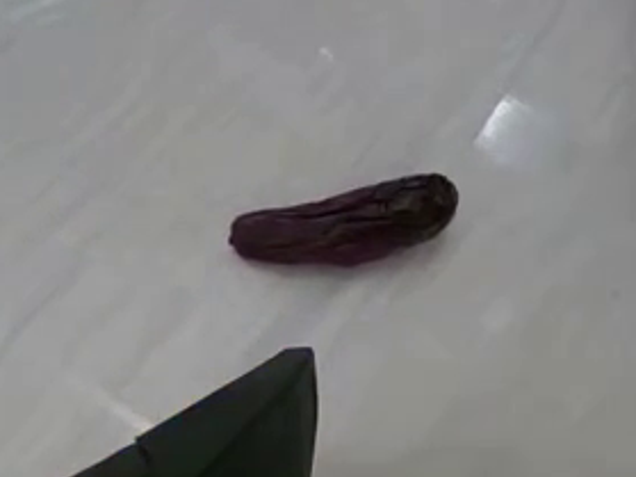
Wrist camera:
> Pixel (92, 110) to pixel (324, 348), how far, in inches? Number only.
3.7
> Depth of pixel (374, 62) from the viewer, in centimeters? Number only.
22.3
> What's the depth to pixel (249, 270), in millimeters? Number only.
202
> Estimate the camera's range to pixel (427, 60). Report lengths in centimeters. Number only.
22.2
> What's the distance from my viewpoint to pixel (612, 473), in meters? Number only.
0.177
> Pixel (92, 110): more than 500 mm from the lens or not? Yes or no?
No.
